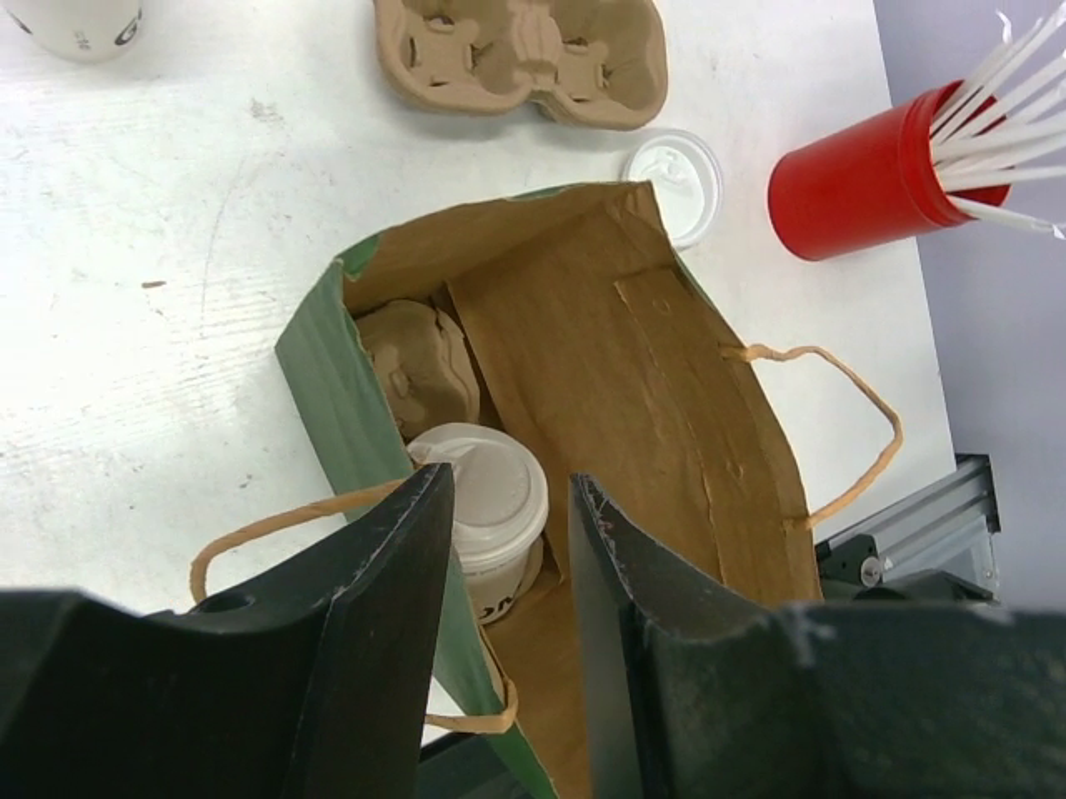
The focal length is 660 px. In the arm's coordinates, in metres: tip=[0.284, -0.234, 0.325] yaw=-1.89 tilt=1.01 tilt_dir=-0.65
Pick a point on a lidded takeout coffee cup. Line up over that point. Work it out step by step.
Lidded takeout coffee cup: at (483, 496)
Where the gripper would land: (318, 452)
Gap right in the image: about 0.071 m
Gap up in the image: about -0.022 m
Image right, in the arm's axes = (cos(yaw), sin(yaw)) = (cos(-1.89), sin(-1.89)) = (-0.314, -0.949)
Image up, in the arm's axes = (-sin(yaw), cos(yaw)) = (0.949, -0.314)
Move = gap right * image right + gap up * image up = 0.071 * (-0.314, -0.949) + (-0.022) * (0.949, -0.314) = (-0.043, -0.060) m
Goal = tip + move = (0.284, -0.234) + (-0.043, -0.060) = (0.241, -0.294) m
Distance to move = sqrt((-0.043)^2 + (-0.060)^2) = 0.074 m
Lined up before moving (within 0.02 m)? 0.074 >= 0.02, so no
